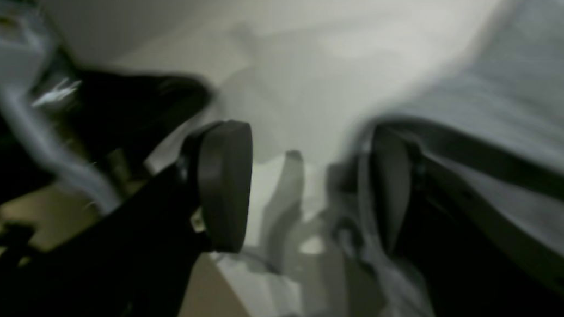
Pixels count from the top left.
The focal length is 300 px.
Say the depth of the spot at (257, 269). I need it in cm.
22.5 centimeters.
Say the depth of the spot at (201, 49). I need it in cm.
25.5 centimeters.
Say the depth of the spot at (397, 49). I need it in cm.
17.6 centimeters.
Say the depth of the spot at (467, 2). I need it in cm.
15.8 centimeters.
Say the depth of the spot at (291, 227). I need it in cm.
21.2 centimeters.
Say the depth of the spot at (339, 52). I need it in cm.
19.5 centimeters.
